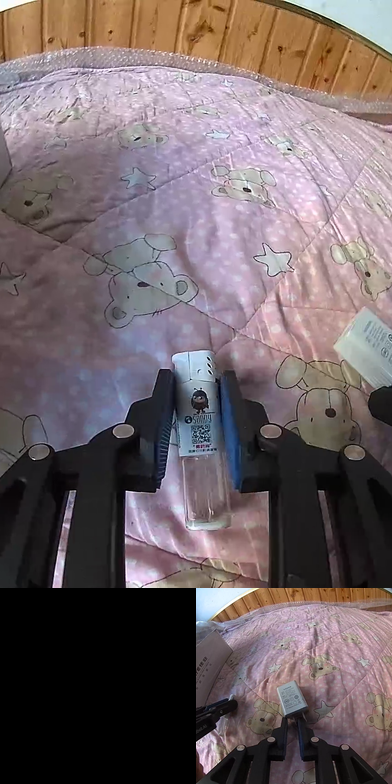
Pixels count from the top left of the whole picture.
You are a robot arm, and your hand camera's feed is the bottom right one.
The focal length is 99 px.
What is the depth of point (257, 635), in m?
0.30
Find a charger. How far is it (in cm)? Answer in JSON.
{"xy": [291, 701], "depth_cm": 12.1}
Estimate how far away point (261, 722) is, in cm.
13.8
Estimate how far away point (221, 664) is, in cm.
26.3
